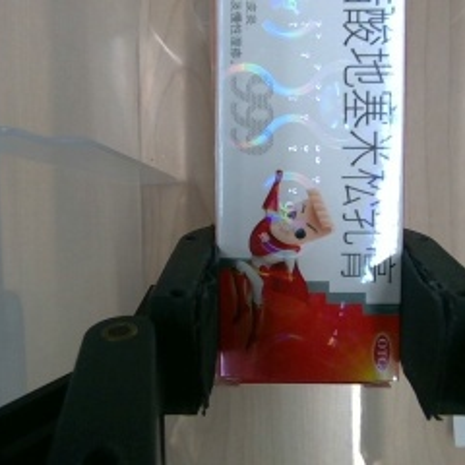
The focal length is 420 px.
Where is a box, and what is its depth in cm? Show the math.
Position in the image: (312, 146)
Edges: (216, 192), (402, 192)
Size in the image = 402 - 216 = 186 px
Physical size ≈ 4.0 cm
Distance from the camera = focal length · physical size / size in the image = 420 · 4.0 / 186 = 9.0 cm
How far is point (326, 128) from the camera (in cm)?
8.9
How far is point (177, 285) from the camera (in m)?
0.077
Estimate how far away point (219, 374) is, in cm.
9.2
